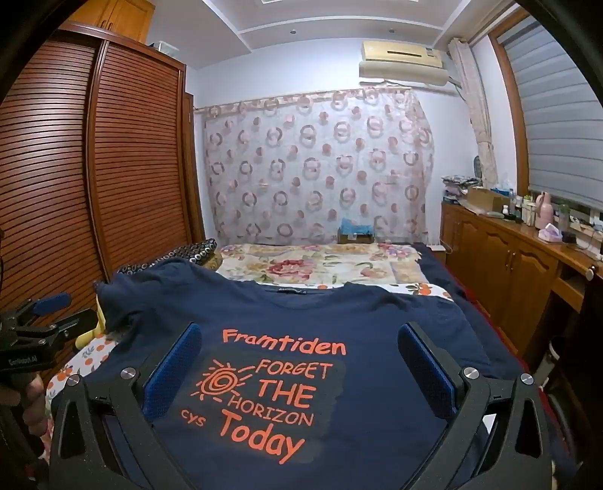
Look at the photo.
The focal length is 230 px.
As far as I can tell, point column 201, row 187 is 2194 mm from the camera.
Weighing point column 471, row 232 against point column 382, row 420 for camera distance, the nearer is point column 382, row 420.
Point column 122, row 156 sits 783 mm from the camera.
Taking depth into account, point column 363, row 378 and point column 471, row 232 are 1685 mm apart.
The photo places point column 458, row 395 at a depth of 55 mm.
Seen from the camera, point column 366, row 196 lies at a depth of 2017 mm.
